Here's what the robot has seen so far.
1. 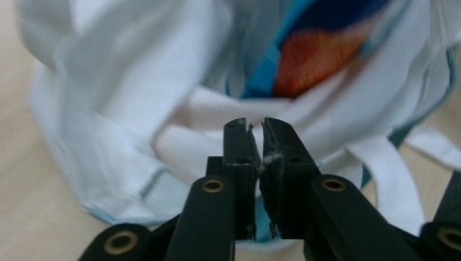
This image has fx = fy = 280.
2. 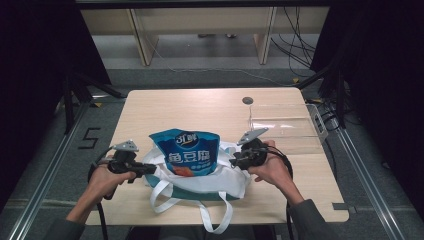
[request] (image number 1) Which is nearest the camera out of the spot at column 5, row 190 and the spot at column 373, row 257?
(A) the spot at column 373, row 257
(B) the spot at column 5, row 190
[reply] A
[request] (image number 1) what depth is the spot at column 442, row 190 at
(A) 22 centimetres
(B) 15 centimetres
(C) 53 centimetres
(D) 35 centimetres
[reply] A
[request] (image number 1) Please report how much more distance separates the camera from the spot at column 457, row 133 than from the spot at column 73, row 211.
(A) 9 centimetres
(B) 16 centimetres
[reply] A
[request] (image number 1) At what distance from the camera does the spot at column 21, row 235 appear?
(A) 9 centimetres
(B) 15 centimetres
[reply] B
